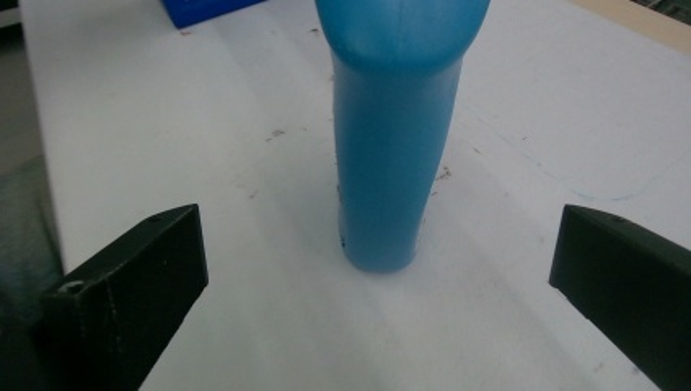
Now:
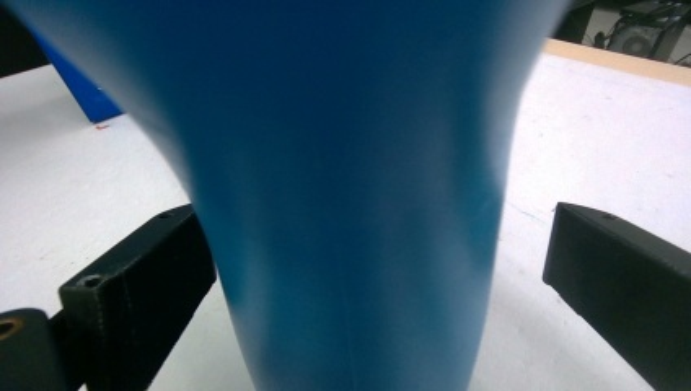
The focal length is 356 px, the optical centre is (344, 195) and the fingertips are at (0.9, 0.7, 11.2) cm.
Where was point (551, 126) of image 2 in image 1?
[547, 74]
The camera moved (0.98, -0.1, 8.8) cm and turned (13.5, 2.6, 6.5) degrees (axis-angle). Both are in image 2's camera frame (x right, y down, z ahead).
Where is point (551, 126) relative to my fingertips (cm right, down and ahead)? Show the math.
Same point in image 1: (547, 74)
Lens distortion: small
Without the rotation = (547, 74) rotated by (-13.5, -2.6, -6.5) degrees = (507, 144)
Shift in x = 507 − 551 = -44 px
Pixels from centre = 507 − 344 = 163 px
Depth = (focal length × move right − pixels from centre × move ahead) / shift = (356 × 0.98 − 163 × 8.8) / (-44) = (348.88 − 1434.4) / (-44) = -1085.52 / (-44) = 24.7 cm
Right of the camera ≈ 14.5 cm
Down from the camera ≈ -4.8 cm
From the fingertips = (right, down, depth) − fingertips = (14.5, -4.8, 24.7) − (0.9, 0.7, 11.2) = (13.6, -5.5, 13.5) cm
Between the fingers? no
